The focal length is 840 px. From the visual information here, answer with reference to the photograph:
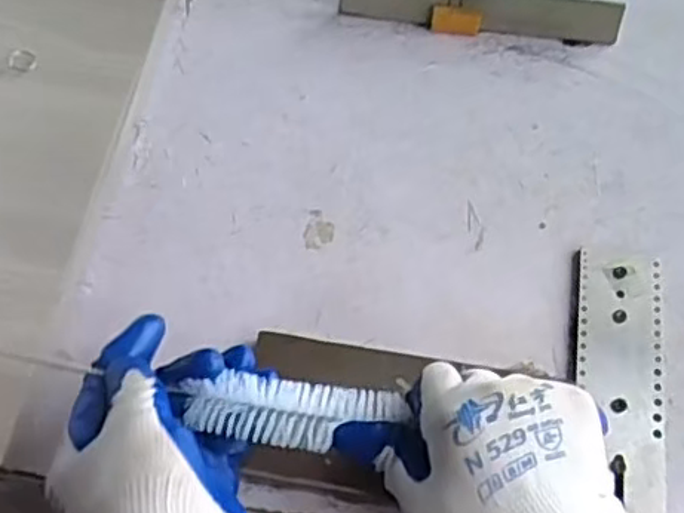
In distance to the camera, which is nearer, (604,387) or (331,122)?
(604,387)

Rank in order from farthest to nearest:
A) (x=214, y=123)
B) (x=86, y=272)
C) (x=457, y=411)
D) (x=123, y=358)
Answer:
(x=214, y=123), (x=86, y=272), (x=123, y=358), (x=457, y=411)

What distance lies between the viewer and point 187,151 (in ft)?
1.797

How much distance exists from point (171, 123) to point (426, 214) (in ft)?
0.586

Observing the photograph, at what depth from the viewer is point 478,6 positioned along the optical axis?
589 mm

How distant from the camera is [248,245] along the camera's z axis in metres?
0.515

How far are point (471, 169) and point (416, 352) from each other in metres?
0.139

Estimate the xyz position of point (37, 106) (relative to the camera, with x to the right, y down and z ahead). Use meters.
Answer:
(-0.195, -0.097, 0.547)

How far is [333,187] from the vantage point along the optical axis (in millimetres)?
537

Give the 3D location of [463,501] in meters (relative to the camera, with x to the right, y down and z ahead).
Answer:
(0.053, 0.107, 0.366)

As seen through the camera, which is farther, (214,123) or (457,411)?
(214,123)

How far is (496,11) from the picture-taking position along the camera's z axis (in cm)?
59.1

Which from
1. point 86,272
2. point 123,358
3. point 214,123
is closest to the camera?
point 123,358

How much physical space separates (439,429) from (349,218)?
7.37 inches

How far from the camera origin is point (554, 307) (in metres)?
0.492

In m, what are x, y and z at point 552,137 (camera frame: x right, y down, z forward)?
(0.143, -0.081, 0.559)

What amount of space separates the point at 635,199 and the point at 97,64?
0.367 meters

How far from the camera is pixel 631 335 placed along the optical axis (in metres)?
0.481

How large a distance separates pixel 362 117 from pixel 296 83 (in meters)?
0.055

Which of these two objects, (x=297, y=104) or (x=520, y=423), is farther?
(x=297, y=104)

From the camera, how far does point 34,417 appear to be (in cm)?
44.1

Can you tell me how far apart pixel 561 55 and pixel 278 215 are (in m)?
0.241

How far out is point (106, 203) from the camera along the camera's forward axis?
526 mm
